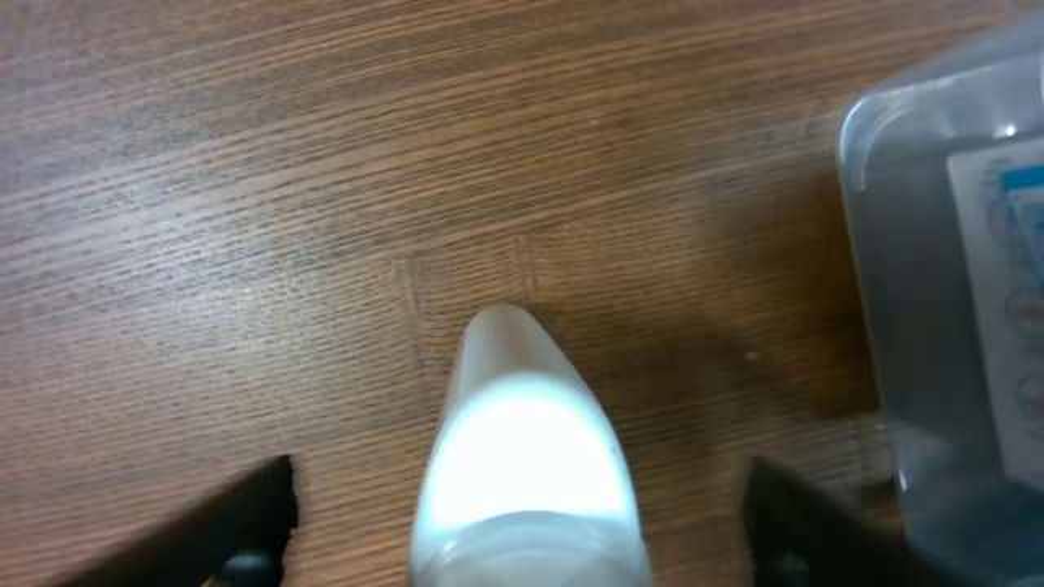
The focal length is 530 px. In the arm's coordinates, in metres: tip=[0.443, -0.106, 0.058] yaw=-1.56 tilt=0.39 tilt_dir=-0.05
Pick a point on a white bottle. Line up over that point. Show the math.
White bottle: pixel (527, 506)
Spot straight below the gripper: (518, 481)
Offset right in the picture ≈ 0.001 m
Offset up in the picture ≈ 0.004 m
Picture right, in the arm's axes = (cos(yaw), sin(yaw)) = (cos(-1.56), sin(-1.56)) = (0.011, -1.000)
Picture up, in the arm's axes = (-sin(yaw), cos(yaw)) = (1.000, 0.011)
Move = offset right * picture right + offset up * picture up = 0.001 * (0.011, -1.000) + 0.004 * (1.000, 0.011) = (0.004, -0.001) m
New position = tip + move = (0.443, -0.106) + (0.004, -0.001) = (0.447, -0.107) m
Distance to move = sqrt(0.004^2 + (-0.001)^2) = 0.004 m
Lined up to begin with (within 0.02 m)? 0.004 < 0.02, so yes
